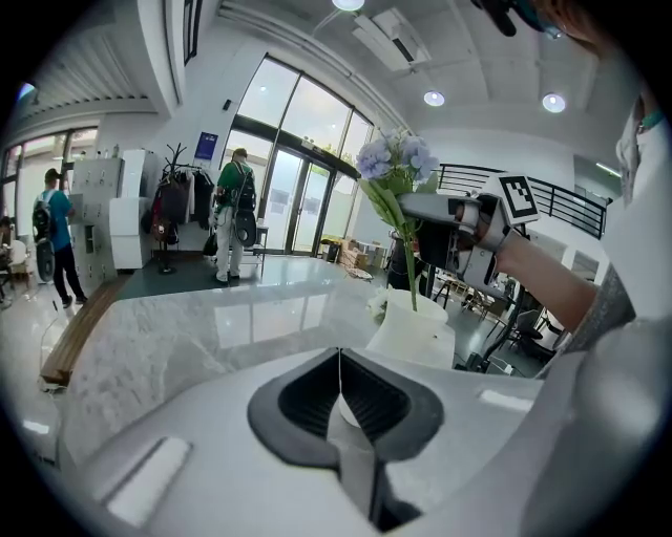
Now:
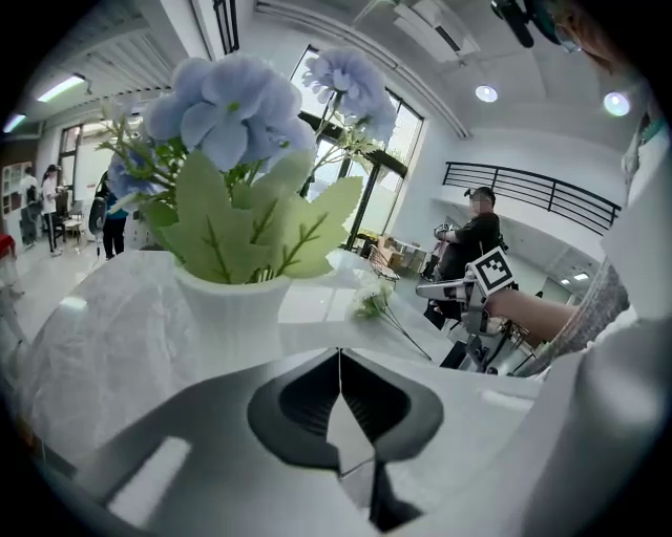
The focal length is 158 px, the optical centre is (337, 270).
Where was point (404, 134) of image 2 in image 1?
[356, 140]
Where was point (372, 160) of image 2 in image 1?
[328, 167]
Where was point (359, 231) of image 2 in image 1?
[323, 237]
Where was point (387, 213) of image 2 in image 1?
[347, 216]
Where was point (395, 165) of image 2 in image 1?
[348, 169]
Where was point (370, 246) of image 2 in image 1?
[335, 251]
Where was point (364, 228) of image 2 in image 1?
[327, 233]
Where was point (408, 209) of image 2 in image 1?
[366, 210]
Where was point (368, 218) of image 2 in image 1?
[329, 224]
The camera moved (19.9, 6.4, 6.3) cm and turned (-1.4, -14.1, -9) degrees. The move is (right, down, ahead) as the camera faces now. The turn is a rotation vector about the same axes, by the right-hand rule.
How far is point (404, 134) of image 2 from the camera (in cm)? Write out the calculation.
Match in image 1: (356, 140)
Lens distortion: too large to triangulate
Depth by eye ≈ 323.9 cm
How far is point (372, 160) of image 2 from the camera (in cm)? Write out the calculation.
Match in image 1: (328, 167)
Lens distortion: too large to triangulate
Depth by eye ≈ 327.8 cm
